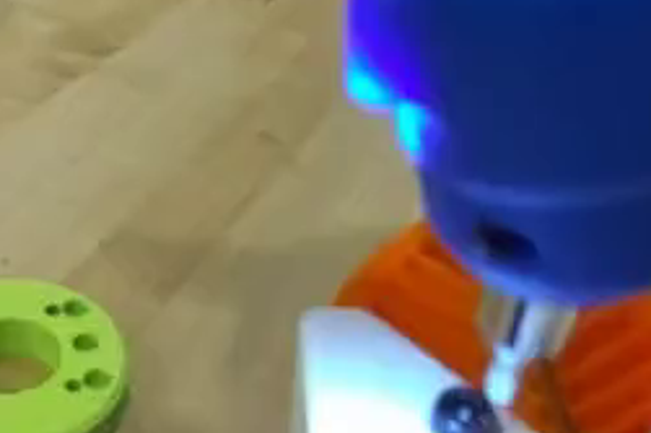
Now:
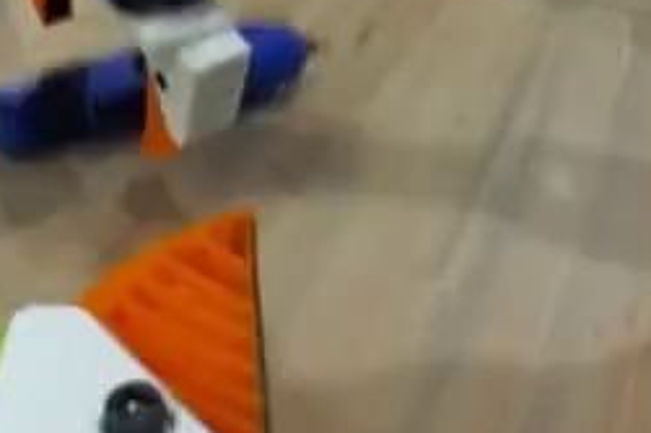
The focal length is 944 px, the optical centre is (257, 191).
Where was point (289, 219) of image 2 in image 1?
[275, 190]
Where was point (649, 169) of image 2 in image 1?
hidden
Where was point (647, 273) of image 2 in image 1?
hidden
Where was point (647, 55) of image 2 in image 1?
hidden
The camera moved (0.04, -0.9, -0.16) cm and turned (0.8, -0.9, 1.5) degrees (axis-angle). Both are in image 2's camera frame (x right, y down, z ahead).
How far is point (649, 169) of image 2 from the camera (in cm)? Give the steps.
Same point in image 1: hidden, so can't triangulate
Depth by eye ≈ 58.1 cm
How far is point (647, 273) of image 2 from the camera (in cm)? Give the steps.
Same point in image 1: hidden, so can't triangulate
Depth by eye ≈ 49.3 cm
